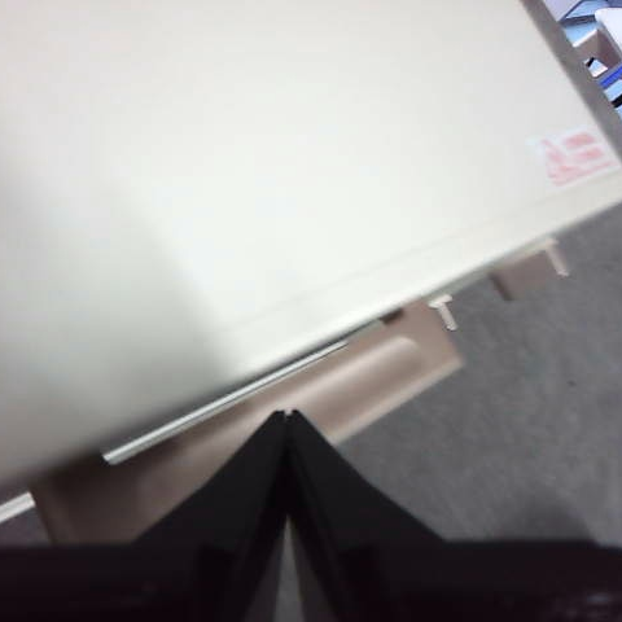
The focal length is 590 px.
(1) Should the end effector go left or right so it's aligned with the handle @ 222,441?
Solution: left
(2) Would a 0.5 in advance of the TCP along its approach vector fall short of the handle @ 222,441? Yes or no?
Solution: yes
